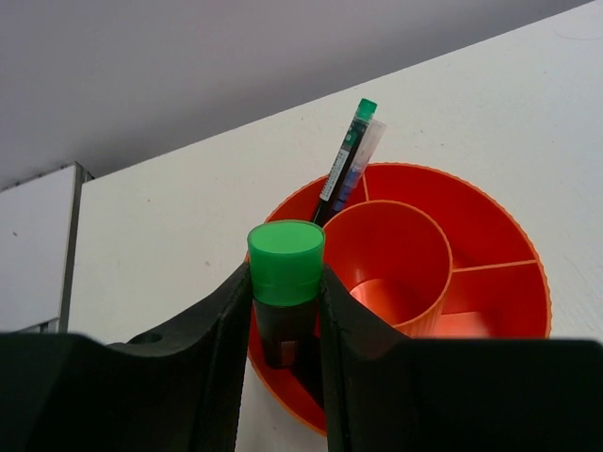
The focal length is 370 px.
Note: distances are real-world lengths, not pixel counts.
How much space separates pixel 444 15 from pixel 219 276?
36.5 centimetres

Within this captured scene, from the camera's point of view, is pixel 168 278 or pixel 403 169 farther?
pixel 168 278

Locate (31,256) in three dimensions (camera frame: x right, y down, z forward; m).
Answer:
(-0.273, 0.025, 0.368)

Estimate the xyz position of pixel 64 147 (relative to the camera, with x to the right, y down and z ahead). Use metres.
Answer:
(-0.269, -0.096, 0.415)

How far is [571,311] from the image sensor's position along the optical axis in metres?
0.242

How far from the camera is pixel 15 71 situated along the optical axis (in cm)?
34.0

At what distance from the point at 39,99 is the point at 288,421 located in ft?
1.256

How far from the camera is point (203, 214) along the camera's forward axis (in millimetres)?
353

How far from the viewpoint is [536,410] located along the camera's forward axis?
0.098ft

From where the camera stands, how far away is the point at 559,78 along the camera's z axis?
34.4 centimetres

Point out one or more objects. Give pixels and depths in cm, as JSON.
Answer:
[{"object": "blue pen", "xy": [354, 176], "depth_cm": 20.9}, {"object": "round orange-red container", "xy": [509, 226], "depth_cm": 18.9}, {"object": "black green-capped marker", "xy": [285, 247], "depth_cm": 12.3}]

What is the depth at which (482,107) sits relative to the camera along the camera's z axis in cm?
34.6

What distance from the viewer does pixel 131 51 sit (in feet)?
1.150

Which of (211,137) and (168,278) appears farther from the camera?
(211,137)

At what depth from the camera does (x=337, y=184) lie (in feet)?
0.693

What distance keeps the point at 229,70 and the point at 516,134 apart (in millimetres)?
288

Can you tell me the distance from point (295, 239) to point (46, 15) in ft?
1.113

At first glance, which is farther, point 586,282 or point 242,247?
point 242,247
